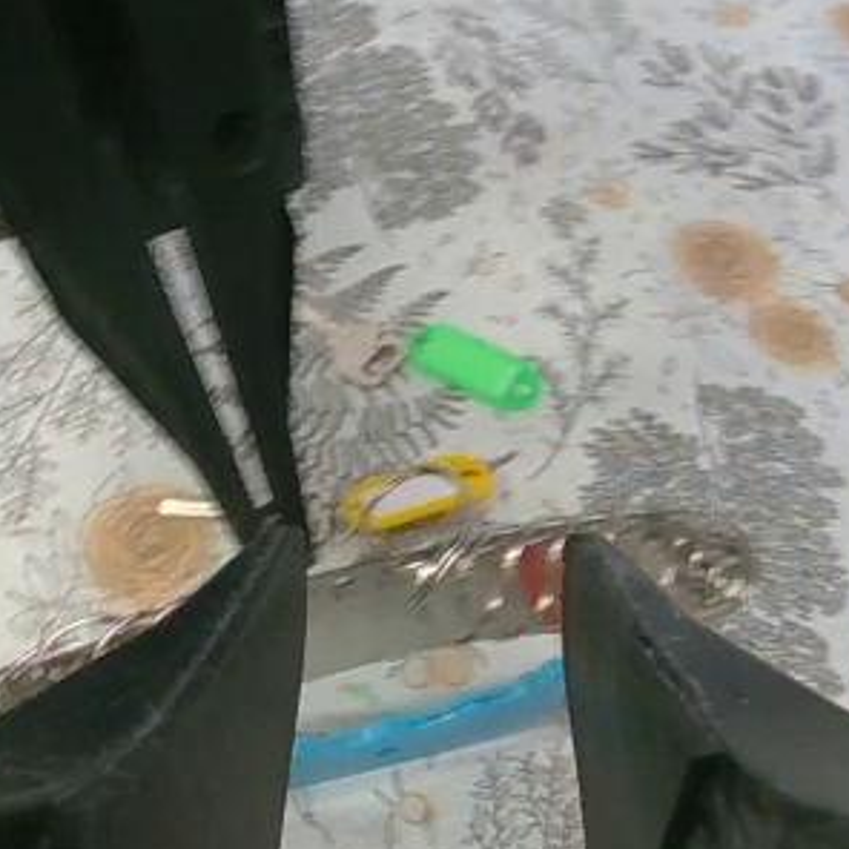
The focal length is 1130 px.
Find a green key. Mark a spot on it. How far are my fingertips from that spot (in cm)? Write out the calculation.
Where the fingertips would meet: at (432, 560), depth ≈ 14.9 cm
Green key: at (457, 357), depth ≈ 38.5 cm
Forward = object depth − fingertip depth = 38.5 − 14.9 = 23.6 cm
Right of the fingertips ≈ 0.7 cm
Down from the fingertips ≈ -4.0 cm
Total distance = √(forward² + right² + down²) = √(23.6² + 0.7² + (-4.0)²) = 23.9 cm
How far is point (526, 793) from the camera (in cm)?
30.7
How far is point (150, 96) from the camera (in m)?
0.166
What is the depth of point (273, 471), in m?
0.198
